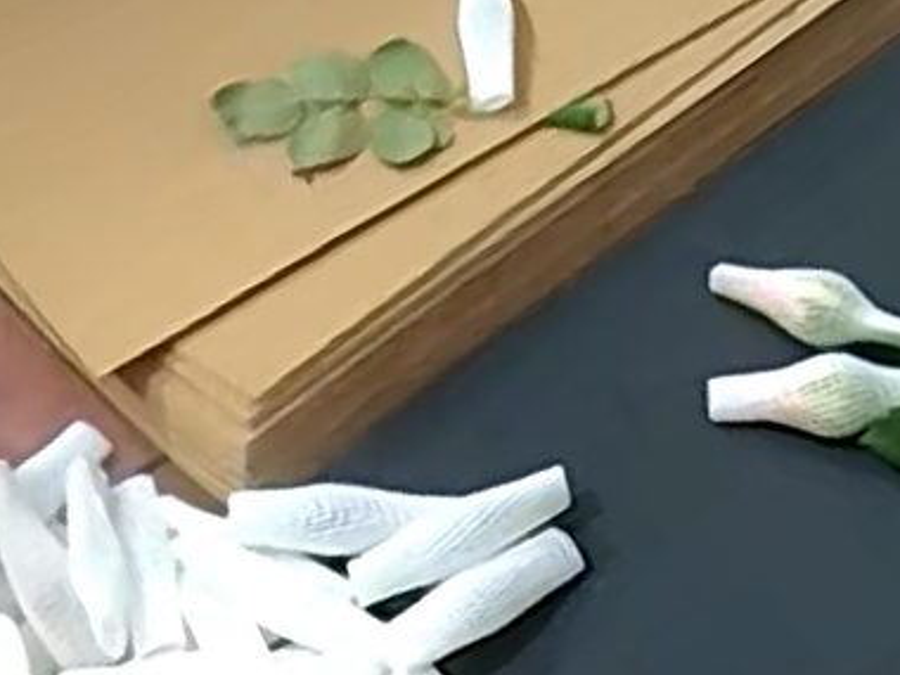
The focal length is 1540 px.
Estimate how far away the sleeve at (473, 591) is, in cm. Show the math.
Edges: (387, 655), (580, 548)
True size ≈ 7.7 cm
Apparent size = √((580 - 387)² + (655 - 548)²) = 221 px
Distance from the camera = focal length × true size / apparent size = 1540 × 7.7 / 221 = 53.7 cm
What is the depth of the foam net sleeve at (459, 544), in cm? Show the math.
Edges: (350, 588), (568, 479)
True size ≈ 8.8 cm
Apparent size = √((568 - 350)² + (588 - 479)²) = 244 px
Distance from the camera = focal length × true size / apparent size = 1540 × 8.8 / 244 = 55.5 cm
